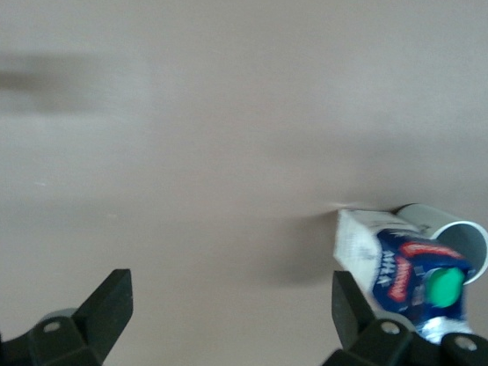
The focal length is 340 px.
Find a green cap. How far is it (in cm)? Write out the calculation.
Location: (445, 283)
Opposite edges: (445, 268), (445, 306)
Apparent size = 306 - 268 = 38 px
Physical size ≈ 3.4 cm
Depth = focal length · physical size / apparent size = 340 · 3.4 / 38 = 30.4 cm
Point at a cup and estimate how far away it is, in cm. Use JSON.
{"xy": [458, 233], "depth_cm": 45.6}
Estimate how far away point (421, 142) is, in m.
0.487
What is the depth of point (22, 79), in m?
0.438
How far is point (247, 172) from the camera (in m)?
0.474
